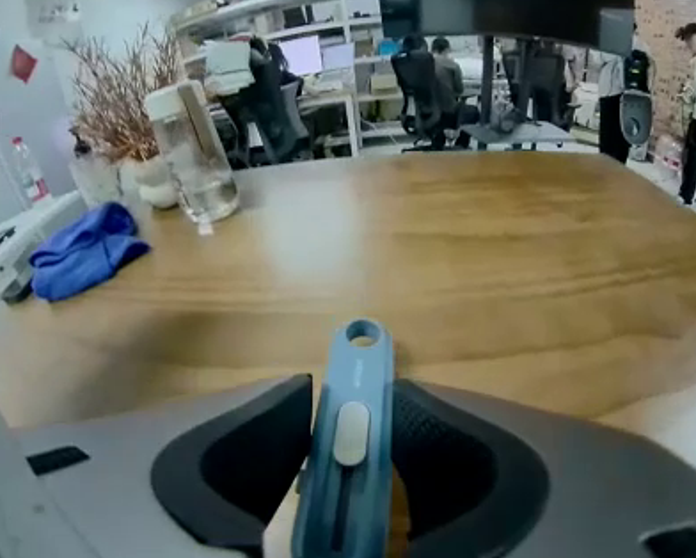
What is the distance between the blue utility knife at (343, 457) and the spot at (194, 299), measured point to point, in inches? Answer: approximately 6.6 inches
Find the depth of the blue utility knife at (343, 457). [inches] Answer: approximately 3.5 inches
Tell me: the spot at (423, 285) or the spot at (489, 82), which is nearer the camera? Answer: the spot at (423, 285)
camera to the spot at (313, 64) distance pls
[inches] Answer: approximately 72.3 inches
How far from the camera would you say the spot at (169, 354) is, in inches? Answer: approximately 6.3 inches
So how much further back is the spot at (194, 299) than the spot at (505, 278), then, in inches? Answer: approximately 1.2 inches
